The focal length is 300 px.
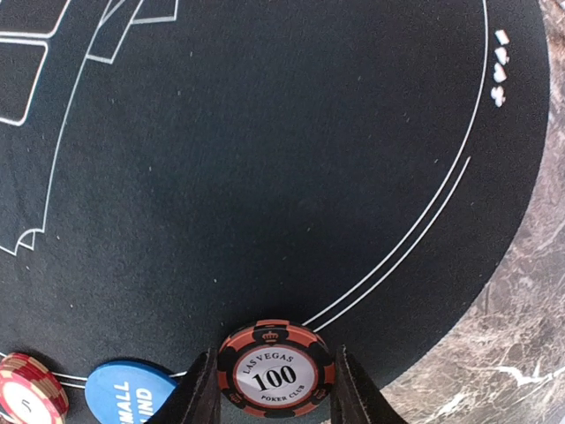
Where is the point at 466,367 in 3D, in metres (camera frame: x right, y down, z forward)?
(0.099, 0.080, 0.120)

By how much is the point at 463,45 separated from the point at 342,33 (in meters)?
0.06

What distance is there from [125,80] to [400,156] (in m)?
0.10

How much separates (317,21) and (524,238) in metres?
0.14

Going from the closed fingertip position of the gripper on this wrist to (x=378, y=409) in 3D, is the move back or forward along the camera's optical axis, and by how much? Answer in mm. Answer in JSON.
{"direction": "back", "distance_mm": 35}

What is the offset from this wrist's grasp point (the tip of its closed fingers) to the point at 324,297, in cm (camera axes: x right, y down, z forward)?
(1.7, -2.2, 1.0)

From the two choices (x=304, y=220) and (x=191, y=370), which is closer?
(x=191, y=370)

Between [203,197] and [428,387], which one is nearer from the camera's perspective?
[203,197]

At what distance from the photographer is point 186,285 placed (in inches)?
3.84

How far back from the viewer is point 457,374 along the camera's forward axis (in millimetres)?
120

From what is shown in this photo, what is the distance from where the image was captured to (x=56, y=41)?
8.1 cm

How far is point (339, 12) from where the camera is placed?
9.1 centimetres

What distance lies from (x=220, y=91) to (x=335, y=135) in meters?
0.04

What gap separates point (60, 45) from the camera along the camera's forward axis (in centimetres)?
8.1

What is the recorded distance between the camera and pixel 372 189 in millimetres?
100

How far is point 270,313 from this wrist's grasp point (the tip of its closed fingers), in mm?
19

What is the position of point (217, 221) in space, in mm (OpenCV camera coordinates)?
(-18, 3, 96)

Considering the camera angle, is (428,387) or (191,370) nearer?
(191,370)

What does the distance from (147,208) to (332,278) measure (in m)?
0.07

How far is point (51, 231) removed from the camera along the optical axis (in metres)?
0.09

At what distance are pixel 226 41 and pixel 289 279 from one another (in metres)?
0.08

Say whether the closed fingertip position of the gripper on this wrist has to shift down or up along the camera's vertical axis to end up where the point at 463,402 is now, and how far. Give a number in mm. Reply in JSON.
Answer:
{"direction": "down", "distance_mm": 55}

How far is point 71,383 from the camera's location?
9.7 cm

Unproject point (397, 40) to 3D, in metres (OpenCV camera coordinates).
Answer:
(0.046, -0.064, 0.094)

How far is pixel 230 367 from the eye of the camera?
0.09 meters
